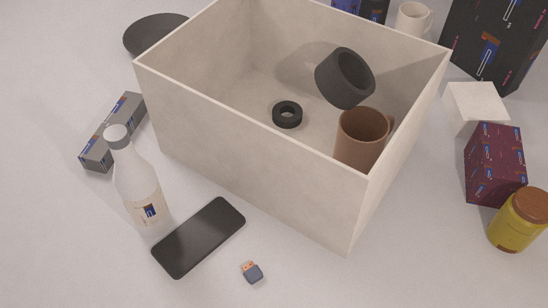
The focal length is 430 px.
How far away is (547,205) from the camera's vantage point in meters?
0.621

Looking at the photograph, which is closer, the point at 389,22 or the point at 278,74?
the point at 278,74

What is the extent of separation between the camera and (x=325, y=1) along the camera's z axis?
3.771 feet

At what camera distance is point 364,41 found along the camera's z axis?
74.6 cm

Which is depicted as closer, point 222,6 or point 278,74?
point 222,6

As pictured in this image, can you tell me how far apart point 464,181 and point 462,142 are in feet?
0.320

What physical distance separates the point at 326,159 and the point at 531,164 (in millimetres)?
500

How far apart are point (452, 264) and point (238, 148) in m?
0.386

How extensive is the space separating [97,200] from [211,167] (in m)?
0.212

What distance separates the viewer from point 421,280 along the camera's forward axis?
26.11 inches

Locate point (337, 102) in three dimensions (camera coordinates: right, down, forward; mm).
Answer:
(106, -86, 710)

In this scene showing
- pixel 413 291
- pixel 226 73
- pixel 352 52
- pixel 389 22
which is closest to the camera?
pixel 413 291

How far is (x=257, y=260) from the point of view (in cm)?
68.3

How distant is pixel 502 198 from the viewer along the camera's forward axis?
2.360 feet

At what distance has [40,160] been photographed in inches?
31.91

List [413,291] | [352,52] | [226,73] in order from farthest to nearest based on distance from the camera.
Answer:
[226,73] > [352,52] > [413,291]

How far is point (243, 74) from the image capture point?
952 millimetres

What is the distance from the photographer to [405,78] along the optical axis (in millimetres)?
750

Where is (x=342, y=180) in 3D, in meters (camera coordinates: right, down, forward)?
(0.087, 0.034, 0.545)

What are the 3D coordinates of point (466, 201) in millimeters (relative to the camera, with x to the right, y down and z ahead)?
(338, 84, 751)

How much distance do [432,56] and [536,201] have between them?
27.0 centimetres

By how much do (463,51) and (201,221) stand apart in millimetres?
682

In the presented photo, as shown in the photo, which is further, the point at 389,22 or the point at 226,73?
the point at 389,22
